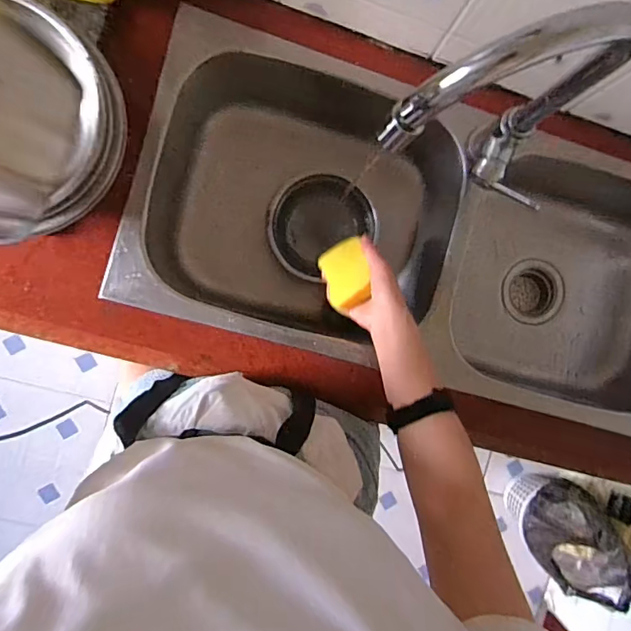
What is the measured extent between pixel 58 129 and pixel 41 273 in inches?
11.43

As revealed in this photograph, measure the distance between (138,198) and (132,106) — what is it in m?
0.106

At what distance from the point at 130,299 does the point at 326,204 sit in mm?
320

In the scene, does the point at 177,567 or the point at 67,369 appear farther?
the point at 67,369

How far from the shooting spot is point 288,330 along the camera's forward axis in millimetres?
627

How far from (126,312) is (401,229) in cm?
42.3

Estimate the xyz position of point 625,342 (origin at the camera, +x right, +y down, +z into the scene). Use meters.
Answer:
(0.513, 0.044, 0.781)

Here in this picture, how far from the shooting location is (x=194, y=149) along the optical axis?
72.9 cm

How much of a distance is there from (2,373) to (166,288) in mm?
993

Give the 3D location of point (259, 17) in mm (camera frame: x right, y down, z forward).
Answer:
(-69, -372, 622)

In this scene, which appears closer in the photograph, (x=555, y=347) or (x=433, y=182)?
(x=433, y=182)

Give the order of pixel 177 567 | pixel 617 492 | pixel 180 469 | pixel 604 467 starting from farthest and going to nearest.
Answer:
pixel 617 492
pixel 604 467
pixel 180 469
pixel 177 567

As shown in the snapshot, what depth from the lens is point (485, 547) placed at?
41.3 cm

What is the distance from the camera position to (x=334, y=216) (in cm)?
76.2

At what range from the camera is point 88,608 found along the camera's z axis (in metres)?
0.232

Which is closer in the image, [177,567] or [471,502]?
[177,567]

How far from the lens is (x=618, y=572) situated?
1.180 metres

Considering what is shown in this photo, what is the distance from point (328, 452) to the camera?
48.1cm

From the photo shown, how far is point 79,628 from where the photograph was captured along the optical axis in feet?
0.731

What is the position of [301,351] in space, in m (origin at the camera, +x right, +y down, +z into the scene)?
(-0.017, 0.046, 0.629)

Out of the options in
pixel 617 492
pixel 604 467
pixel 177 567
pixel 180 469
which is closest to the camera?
pixel 177 567

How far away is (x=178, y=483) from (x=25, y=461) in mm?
1268

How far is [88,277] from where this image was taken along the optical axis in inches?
24.36
